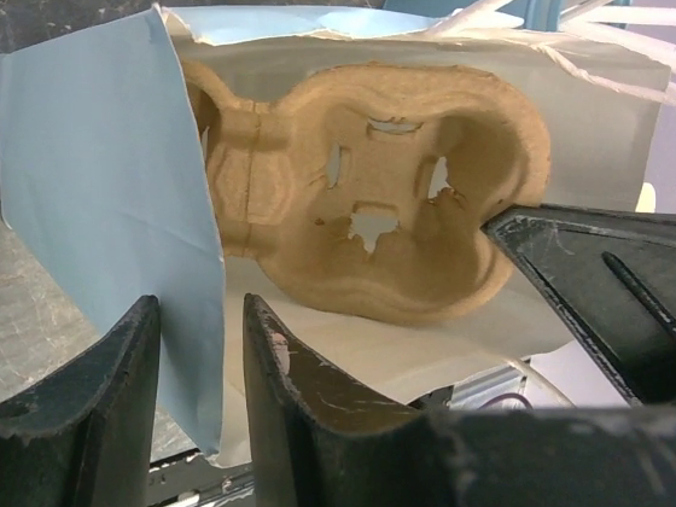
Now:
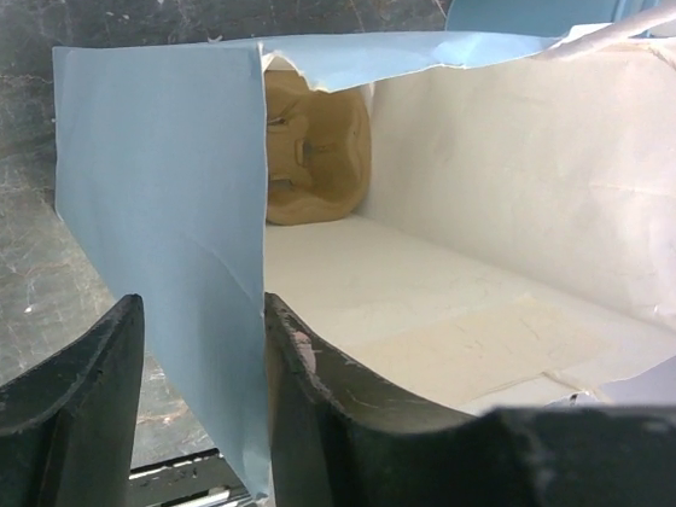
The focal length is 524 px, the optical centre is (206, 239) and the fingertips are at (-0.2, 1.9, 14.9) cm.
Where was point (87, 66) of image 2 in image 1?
[19, 66]
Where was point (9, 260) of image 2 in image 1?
out of view
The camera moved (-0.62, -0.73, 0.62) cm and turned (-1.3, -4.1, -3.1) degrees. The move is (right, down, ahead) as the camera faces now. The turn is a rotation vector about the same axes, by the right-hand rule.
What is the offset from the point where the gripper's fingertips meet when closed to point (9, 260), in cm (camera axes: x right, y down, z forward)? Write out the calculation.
Match in image 1: out of view, so can't triangulate
Depth ~ 34.9 cm
Right of the camera = (x - centre x) * depth / focal length = (9 - 206) * 34.9 / 524 = -13.1 cm
Down from the camera = (y - centre y) * depth / focal length = (260 - 239) * 34.9 / 524 = 1.4 cm
Offset = (right, down, depth) - fingertips = (-13.1, 1.4, 34.9) - (-0.2, 1.9, 14.9) = (-12.9, -0.5, 20.0) cm
Would the fingertips close on that exact spot? no
